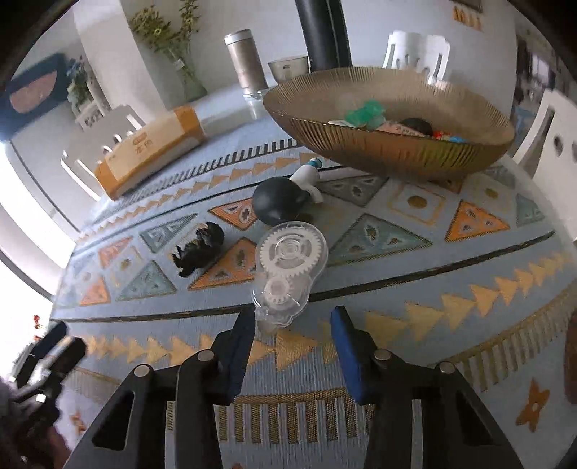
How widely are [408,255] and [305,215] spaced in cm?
8.4

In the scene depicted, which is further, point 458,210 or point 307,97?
point 307,97

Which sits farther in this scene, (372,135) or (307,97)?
(307,97)

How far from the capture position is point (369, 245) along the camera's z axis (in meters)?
0.15

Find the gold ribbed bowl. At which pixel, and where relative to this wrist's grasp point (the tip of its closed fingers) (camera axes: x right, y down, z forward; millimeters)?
[397, 155], offset (64, -98, -14)

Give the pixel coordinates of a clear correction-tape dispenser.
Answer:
(289, 260)

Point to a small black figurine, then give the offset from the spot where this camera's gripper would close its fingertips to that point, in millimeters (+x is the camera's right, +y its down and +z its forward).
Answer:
[198, 251], offset (-69, -40, 26)

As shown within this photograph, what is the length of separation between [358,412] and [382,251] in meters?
0.10

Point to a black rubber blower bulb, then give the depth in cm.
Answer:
(276, 202), 14.6 cm

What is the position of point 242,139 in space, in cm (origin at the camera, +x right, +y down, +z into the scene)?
(-7.0, -16.8, 28.4)

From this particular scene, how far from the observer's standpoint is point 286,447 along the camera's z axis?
0.09 m

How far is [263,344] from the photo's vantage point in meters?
0.12

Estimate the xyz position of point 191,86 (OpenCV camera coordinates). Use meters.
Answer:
(-0.400, -0.686, 0.635)

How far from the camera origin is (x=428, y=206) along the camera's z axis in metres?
0.15

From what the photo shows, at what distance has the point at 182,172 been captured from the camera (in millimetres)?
273

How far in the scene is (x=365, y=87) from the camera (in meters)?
0.24

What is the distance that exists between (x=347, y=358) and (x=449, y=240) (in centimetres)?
12.1

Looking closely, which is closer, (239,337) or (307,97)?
(239,337)

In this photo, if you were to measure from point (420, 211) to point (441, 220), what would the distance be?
0.063 ft

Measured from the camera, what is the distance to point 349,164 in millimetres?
159

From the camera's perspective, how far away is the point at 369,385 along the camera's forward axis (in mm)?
63
